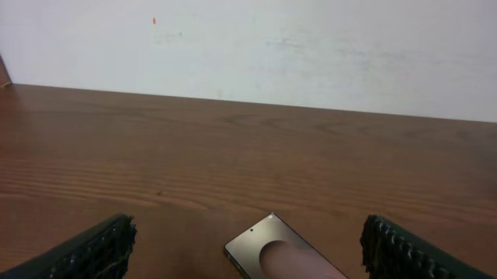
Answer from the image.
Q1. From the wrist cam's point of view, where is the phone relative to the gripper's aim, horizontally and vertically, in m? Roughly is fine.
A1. 0.02 right / 0.15 down

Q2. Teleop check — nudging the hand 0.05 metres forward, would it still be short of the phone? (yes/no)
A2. yes

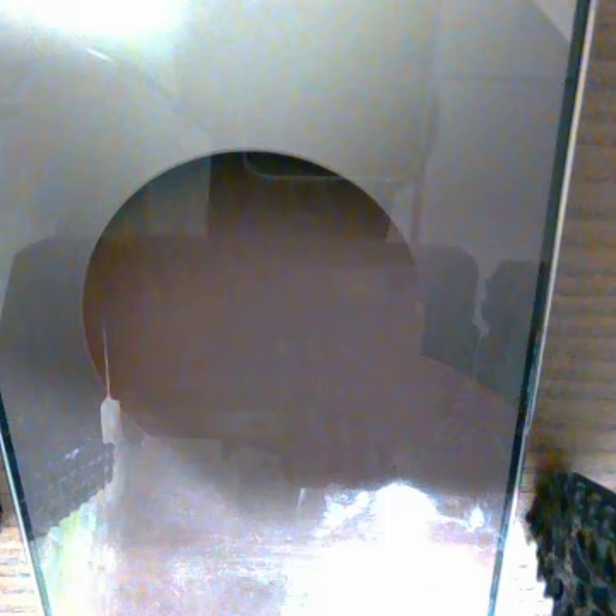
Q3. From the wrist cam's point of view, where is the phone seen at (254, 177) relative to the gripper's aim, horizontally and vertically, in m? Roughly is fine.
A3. 0.00 left / 0.06 up

